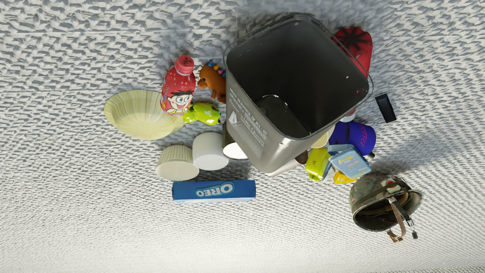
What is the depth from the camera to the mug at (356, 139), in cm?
88.3
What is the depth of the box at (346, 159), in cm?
86.1
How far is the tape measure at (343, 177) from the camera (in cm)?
98.5
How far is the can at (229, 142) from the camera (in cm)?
85.0
